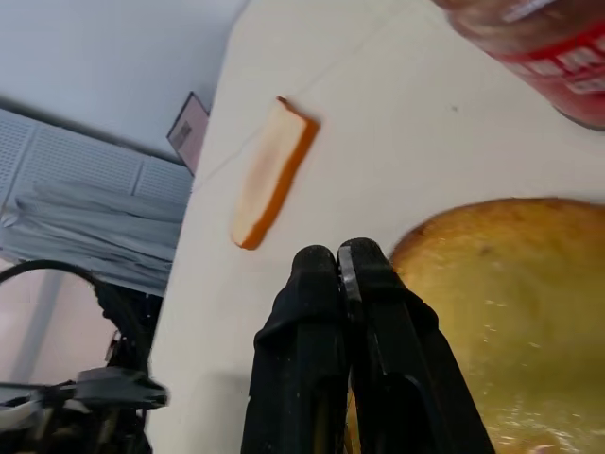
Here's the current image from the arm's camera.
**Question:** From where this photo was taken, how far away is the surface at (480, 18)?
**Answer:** Roughly 8.7 cm.

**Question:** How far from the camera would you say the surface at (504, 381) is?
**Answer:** It's roughly 10.3 cm from the lens.

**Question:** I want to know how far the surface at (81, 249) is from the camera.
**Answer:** Roughly 127.0 cm.

